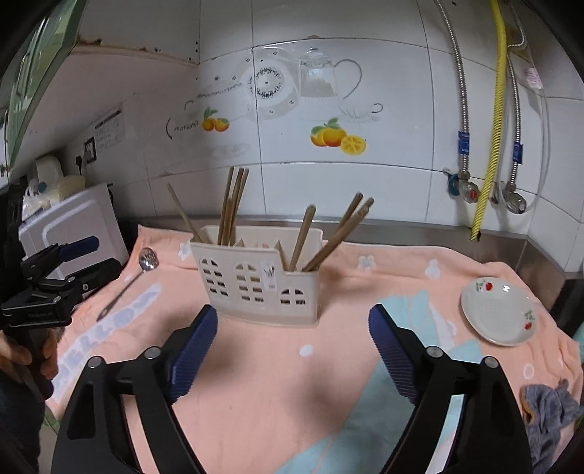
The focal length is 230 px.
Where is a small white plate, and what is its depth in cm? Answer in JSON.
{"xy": [481, 300], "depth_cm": 31.4}
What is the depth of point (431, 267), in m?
0.393
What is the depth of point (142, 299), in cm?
40.7
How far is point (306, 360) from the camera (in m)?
0.288
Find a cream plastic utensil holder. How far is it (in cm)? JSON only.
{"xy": [246, 282], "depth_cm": 31.6}
